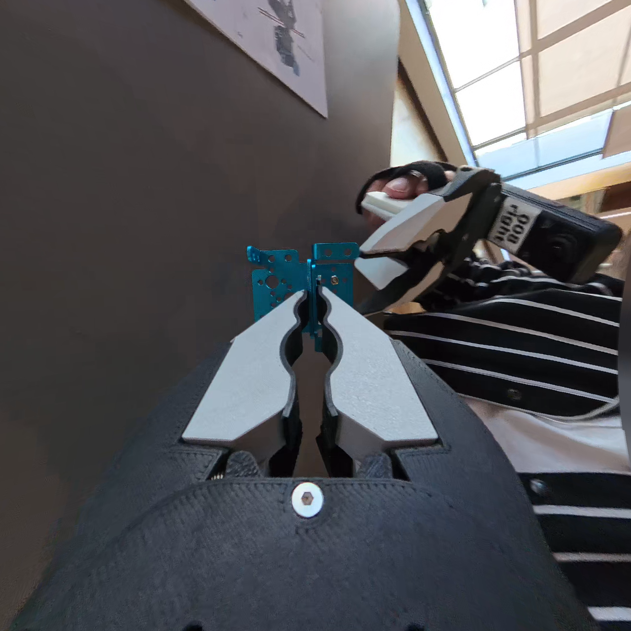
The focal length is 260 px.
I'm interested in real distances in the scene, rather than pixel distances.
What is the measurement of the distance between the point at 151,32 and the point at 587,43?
496.3cm

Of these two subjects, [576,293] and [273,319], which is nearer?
[273,319]

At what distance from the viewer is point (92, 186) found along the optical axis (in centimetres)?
13.0

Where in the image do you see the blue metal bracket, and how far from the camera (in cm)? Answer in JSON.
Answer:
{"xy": [273, 285], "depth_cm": 16.8}

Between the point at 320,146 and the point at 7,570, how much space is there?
34.1 centimetres

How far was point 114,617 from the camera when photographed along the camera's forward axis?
3.8 centimetres

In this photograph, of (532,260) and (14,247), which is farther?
(532,260)

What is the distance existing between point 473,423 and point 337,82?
1.188ft

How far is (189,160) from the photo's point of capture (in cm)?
16.6

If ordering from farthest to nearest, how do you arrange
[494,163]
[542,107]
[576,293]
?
[494,163] > [542,107] > [576,293]

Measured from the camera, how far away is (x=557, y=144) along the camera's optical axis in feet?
13.708

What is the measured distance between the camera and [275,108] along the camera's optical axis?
222 mm

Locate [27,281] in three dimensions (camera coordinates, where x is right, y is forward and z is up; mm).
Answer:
(-123, 113, 15)

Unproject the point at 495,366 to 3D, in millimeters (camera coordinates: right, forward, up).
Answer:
(205, 302, -58)

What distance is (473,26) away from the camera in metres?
2.845

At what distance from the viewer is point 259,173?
20.8cm

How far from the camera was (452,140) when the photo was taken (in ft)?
12.824

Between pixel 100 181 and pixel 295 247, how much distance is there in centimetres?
13.7
